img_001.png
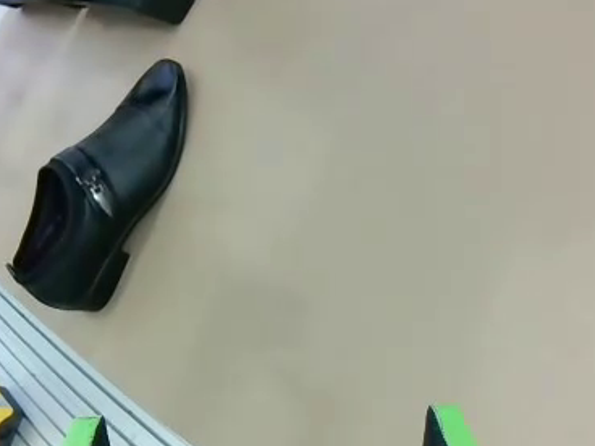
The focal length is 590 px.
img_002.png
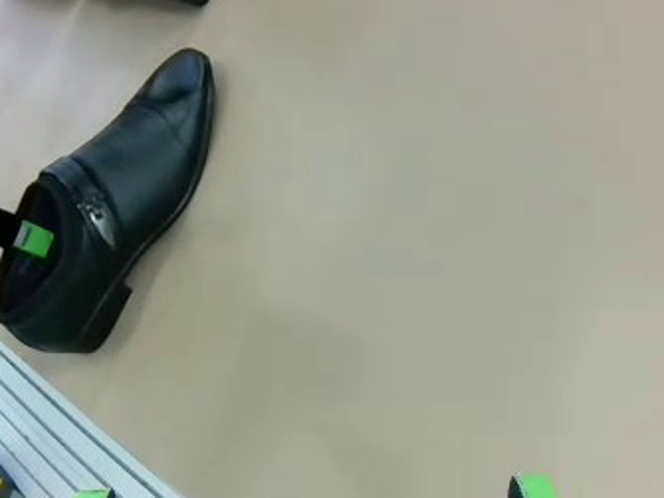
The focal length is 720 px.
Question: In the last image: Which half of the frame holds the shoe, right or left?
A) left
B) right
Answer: A

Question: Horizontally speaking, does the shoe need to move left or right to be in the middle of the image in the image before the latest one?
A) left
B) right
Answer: B

